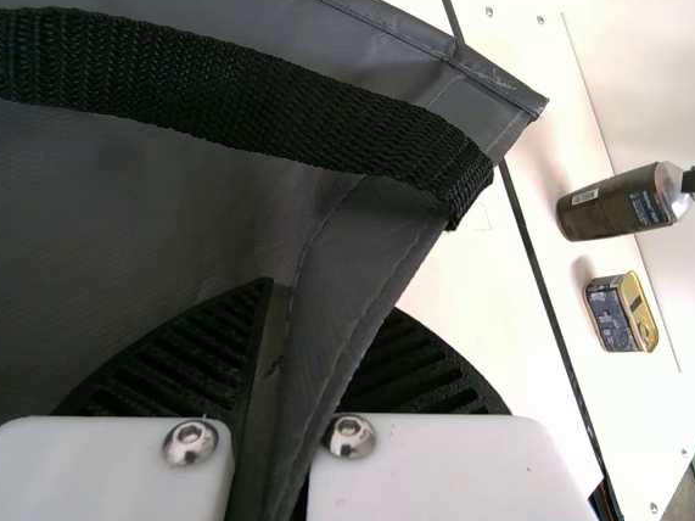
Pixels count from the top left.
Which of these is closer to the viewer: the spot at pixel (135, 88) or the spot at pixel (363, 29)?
spot at pixel (135, 88)
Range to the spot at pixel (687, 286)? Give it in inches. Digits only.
27.7
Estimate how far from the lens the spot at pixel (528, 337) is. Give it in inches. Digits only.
20.1
